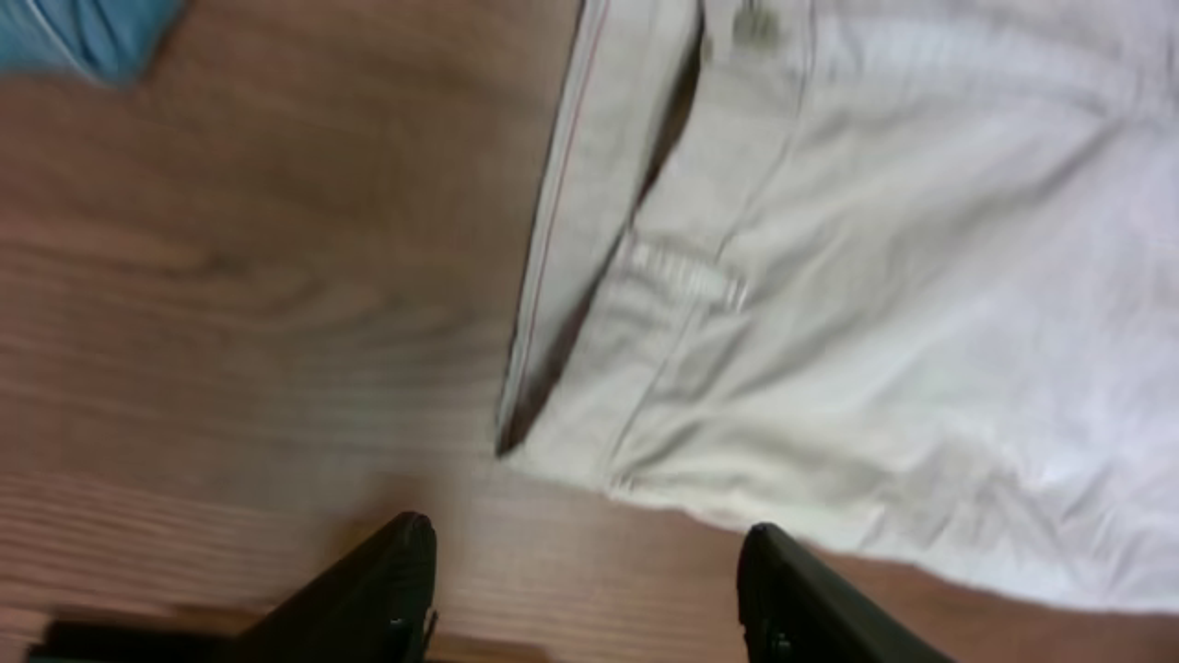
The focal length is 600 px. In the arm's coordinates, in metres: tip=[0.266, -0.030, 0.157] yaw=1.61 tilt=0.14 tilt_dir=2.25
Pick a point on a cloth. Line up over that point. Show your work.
Cloth: pixel (870, 369)
Spot straight below the gripper: (546, 269)
Offset right in the picture ≈ 0.137 m
Offset up in the picture ≈ -0.041 m
Picture right, in the arm's axes = (cos(yaw), sin(yaw)) = (cos(1.61), sin(1.61)) = (-0.039, 0.999)
Picture up, in the arm's axes = (-sin(yaw), cos(yaw)) = (-0.999, -0.039)
Move = offset right × picture right + offset up × picture up = 0.137 × (-0.039, 0.999) + (-0.041) × (-0.999, -0.039) = (0.036, 0.138) m
Goal = tip + move = (0.266, -0.030) + (0.036, 0.138) = (0.302, 0.108) m
Distance to move = √(0.036² + 0.138²) = 0.143 m
Lined up to begin with (within 0.02 m)? 0.143 ≥ 0.02, so no
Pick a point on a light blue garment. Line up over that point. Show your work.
Light blue garment: pixel (93, 37)
Spot straight below the gripper: (546, 269)
Offset right in the picture ≈ -0.136 m
Offset up in the picture ≈ 0.083 m
Picture right, in the arm's axes = (cos(yaw), sin(yaw)) = (cos(1.61), sin(1.61)) = (-0.039, 0.999)
Picture up, in the arm's axes = (-sin(yaw), cos(yaw)) = (-0.999, -0.039)
Move = offset right × picture right + offset up × picture up = -0.136 × (-0.039, 0.999) + 0.083 × (-0.999, -0.039) = (-0.078, -0.139) m
Goal = tip + move = (0.266, -0.030) + (-0.078, -0.139) = (0.188, -0.169) m
Distance to move = √((-0.078)² + (-0.139)²) = 0.159 m
Lined up to begin with (within 0.02 m)? 0.159 ≥ 0.02, so no
